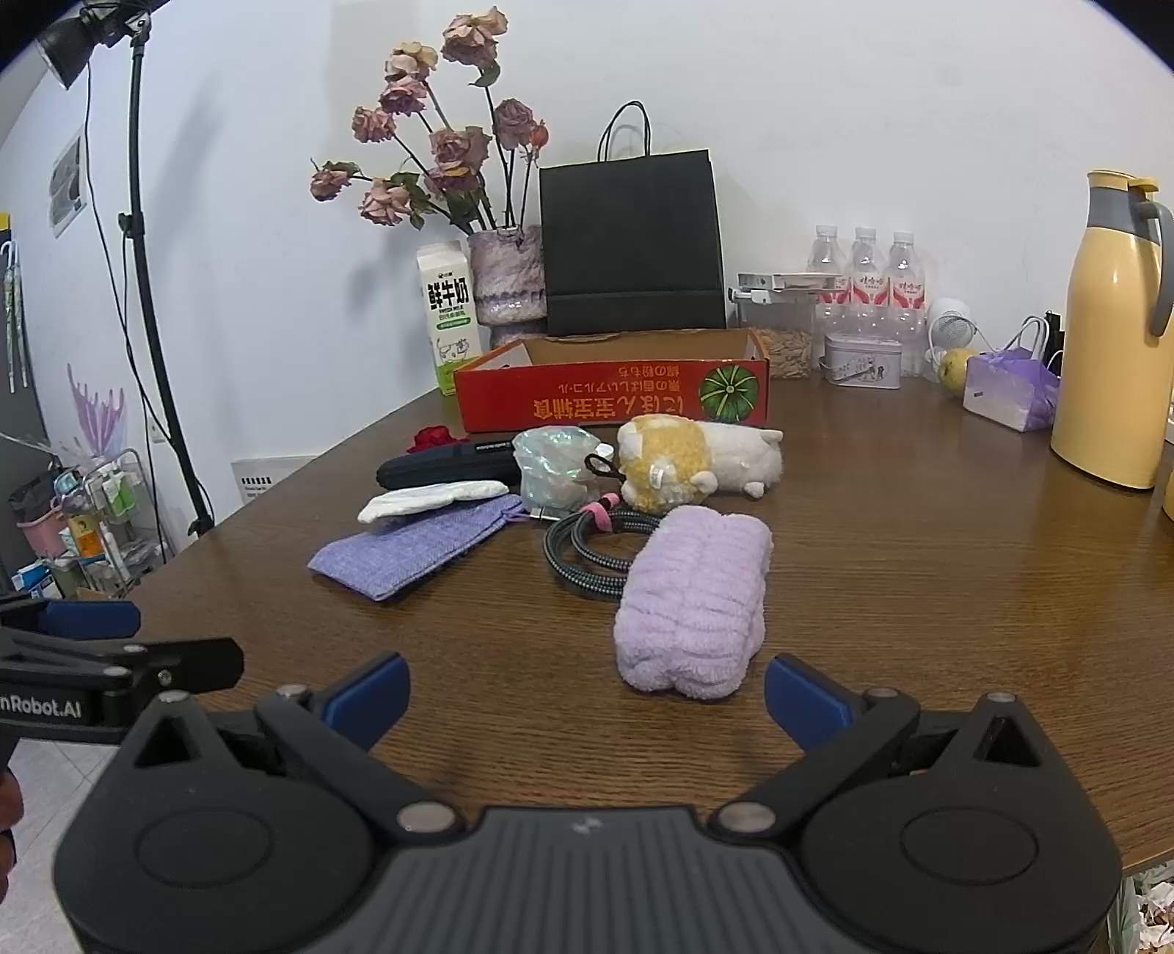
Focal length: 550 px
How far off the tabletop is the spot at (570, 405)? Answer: 2.9 centimeters.
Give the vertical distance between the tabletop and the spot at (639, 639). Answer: 3.3 centimeters.
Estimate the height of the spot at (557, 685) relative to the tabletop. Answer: 0.0 centimeters.
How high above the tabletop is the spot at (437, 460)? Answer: 3.4 centimeters.
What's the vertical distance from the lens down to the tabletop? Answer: 17.1 centimeters.
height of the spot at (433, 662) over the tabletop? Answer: 0.0 centimeters.
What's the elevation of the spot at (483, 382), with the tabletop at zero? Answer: 5.9 centimeters.
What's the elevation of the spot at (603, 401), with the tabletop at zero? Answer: 3.2 centimeters.
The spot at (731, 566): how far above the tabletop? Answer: 4.7 centimeters.
